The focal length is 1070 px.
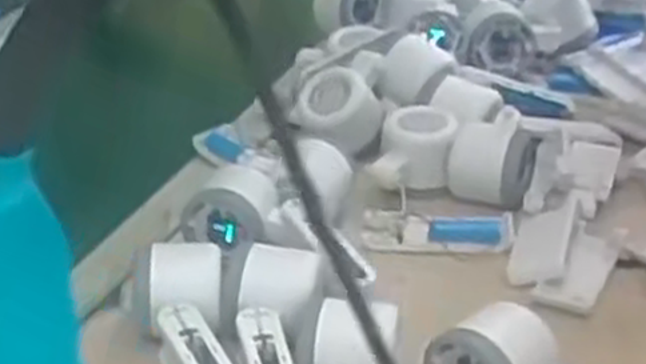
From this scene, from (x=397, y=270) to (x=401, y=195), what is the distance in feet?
0.331

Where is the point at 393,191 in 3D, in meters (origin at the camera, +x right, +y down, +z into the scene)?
(0.053, 0.008, 0.822)

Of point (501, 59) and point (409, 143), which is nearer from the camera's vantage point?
point (409, 143)

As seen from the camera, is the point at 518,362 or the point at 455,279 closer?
the point at 518,362

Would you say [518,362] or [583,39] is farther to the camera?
[583,39]

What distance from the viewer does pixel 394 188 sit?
823mm

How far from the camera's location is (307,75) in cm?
92.1

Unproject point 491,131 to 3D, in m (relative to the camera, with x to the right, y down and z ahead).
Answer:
(0.130, -0.039, 0.842)

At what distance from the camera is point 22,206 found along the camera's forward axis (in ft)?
0.703

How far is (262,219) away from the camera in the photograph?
2.430 ft

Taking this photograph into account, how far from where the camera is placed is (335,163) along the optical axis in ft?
2.592

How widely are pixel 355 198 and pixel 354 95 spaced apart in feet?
0.350

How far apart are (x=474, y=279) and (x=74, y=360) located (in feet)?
1.688

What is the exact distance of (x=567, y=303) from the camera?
0.694m

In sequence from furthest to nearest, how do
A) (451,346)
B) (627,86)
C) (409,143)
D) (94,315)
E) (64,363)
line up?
(627,86) → (409,143) → (94,315) → (451,346) → (64,363)

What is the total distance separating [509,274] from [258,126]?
29.0 cm

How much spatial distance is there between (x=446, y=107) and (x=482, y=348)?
314 mm

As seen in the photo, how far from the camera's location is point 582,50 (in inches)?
39.82

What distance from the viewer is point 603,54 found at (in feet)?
3.305

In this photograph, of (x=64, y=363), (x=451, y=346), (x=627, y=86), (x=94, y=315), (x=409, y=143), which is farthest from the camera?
(x=627, y=86)

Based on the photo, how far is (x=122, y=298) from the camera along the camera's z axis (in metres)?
0.693

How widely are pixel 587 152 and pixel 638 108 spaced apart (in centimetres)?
11.5

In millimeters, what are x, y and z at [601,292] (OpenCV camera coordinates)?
(181, 73, 706)
